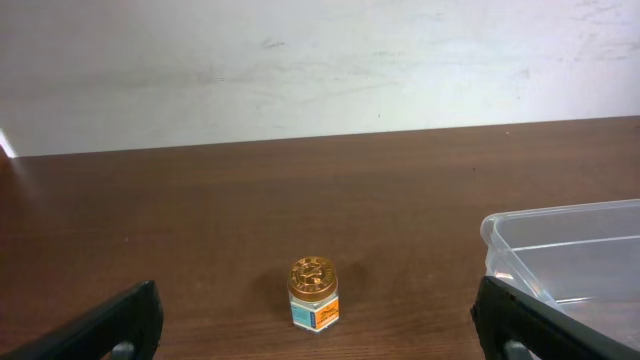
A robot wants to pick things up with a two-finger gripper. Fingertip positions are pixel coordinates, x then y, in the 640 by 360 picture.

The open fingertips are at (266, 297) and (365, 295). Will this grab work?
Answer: Yes

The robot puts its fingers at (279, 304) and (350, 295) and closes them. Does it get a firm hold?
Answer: Yes

